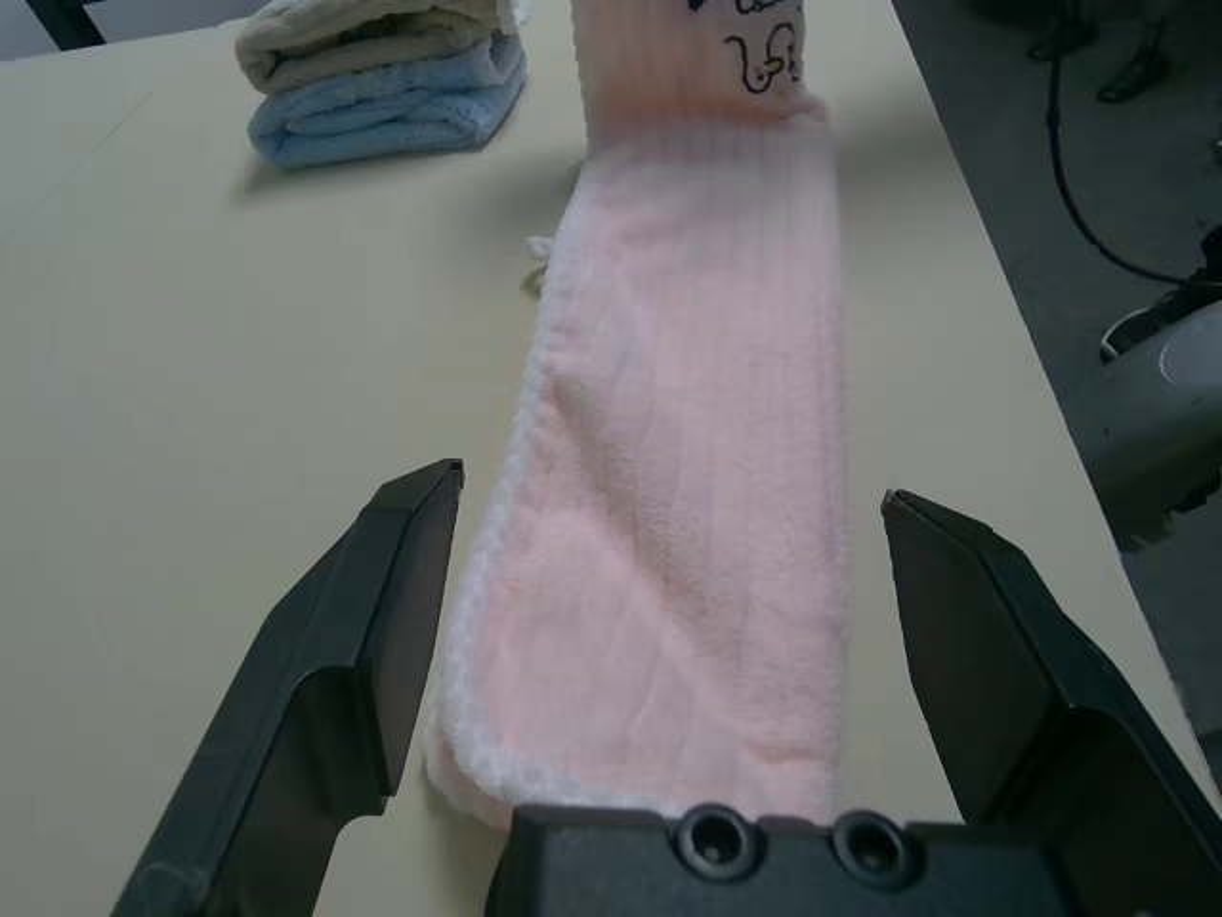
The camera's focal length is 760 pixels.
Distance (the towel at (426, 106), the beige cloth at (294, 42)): 7.5 cm
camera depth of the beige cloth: 40.6 cm
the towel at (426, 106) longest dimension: 16.7 cm
